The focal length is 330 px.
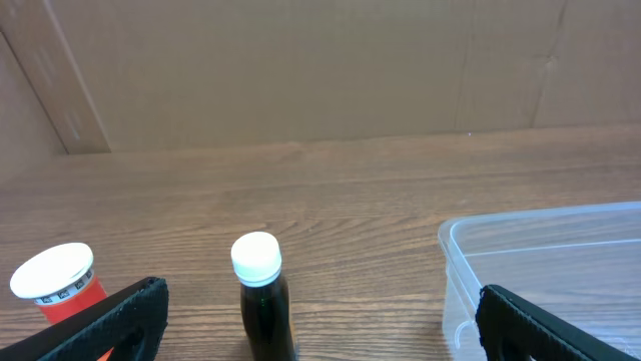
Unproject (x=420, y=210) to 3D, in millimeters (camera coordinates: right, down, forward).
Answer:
(123, 36, 408)

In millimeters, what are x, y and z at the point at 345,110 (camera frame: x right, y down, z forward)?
(41, -125, 579)

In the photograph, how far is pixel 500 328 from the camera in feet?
0.277

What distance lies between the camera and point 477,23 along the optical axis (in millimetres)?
509

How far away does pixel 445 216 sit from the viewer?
15.53 inches

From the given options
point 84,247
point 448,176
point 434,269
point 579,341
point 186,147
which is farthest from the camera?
point 186,147

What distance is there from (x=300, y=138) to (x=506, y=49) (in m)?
0.376

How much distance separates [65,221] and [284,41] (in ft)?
1.338

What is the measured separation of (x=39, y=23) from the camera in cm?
50.1

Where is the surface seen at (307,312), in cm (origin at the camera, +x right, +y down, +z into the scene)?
(-1.2, 11.6, 28.8)

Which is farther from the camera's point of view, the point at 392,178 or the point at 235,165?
the point at 235,165

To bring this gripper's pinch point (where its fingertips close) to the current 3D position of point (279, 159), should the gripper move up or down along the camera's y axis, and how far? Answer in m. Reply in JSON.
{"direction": "up", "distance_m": 0.070}

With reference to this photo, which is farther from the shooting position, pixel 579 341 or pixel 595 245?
pixel 595 245

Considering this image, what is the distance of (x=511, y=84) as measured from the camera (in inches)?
22.05

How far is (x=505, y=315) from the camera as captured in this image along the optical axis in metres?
0.082

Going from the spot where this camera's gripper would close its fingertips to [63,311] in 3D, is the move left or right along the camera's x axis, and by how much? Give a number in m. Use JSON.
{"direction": "left", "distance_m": 0.125}

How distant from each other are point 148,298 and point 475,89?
60.1cm

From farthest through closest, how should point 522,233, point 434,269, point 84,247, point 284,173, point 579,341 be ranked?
1. point 284,173
2. point 434,269
3. point 522,233
4. point 84,247
5. point 579,341

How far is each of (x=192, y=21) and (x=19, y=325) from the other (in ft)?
1.435

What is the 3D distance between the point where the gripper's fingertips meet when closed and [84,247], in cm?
15.0

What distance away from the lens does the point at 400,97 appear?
1.868ft

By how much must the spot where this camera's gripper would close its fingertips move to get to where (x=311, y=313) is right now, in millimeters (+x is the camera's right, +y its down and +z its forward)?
(-8, 83, 192)

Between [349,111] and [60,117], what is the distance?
520 mm

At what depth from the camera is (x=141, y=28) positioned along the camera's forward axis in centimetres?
50.4

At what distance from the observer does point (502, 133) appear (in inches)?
23.20

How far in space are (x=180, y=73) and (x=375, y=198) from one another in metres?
0.382

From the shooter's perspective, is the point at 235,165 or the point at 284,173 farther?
the point at 235,165
